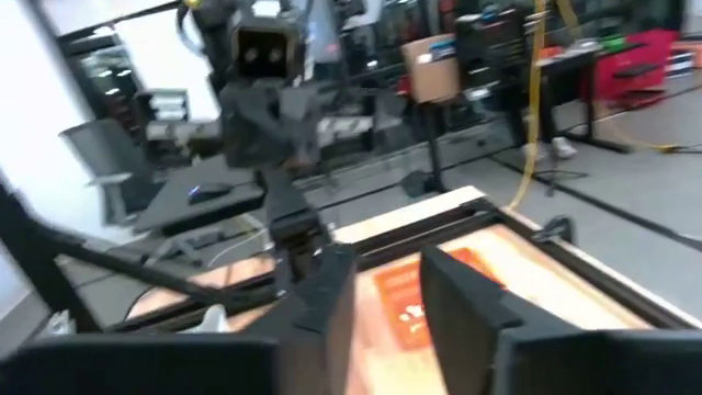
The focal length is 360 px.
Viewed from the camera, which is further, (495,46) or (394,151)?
(394,151)

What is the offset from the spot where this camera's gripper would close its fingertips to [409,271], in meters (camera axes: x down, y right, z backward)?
(0.092, 0.067, -0.418)

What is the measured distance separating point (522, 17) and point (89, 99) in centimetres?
347.4

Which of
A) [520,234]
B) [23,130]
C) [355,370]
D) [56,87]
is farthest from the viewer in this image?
[56,87]

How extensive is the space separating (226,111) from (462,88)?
2.143 meters

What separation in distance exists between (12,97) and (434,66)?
2936 mm

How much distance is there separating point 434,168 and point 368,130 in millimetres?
2511

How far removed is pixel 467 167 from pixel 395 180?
0.635m

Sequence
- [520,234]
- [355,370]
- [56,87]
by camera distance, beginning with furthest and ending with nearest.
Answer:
[56,87] → [520,234] → [355,370]

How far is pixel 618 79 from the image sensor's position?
3.322 meters

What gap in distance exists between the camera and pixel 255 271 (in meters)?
0.719

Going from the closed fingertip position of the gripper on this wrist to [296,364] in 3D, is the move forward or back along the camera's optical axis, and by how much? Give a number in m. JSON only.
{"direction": "back", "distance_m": 0.067}

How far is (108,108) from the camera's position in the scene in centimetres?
311.5

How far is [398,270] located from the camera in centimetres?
52.6

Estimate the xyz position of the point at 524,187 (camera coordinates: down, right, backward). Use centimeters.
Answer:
(-7.3, 120.3, -254.7)

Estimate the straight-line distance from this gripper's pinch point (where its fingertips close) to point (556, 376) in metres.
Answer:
0.067

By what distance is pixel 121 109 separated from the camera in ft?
10.292

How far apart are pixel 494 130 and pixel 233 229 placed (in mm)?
2699

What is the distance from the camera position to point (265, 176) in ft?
1.976

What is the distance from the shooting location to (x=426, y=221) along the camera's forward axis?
2.334 ft

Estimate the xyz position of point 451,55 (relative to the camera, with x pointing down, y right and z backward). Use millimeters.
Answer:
(-853, 564, -2129)

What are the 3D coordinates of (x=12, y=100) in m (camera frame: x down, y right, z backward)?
(-0.684, -2.440, -2.488)

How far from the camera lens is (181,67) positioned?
2.836 metres

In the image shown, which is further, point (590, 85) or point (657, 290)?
point (590, 85)

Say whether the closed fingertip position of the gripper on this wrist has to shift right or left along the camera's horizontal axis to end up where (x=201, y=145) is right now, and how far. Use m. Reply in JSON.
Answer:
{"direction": "left", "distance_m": 0.130}

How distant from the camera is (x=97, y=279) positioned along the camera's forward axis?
8.377 ft

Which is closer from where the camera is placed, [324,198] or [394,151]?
[324,198]
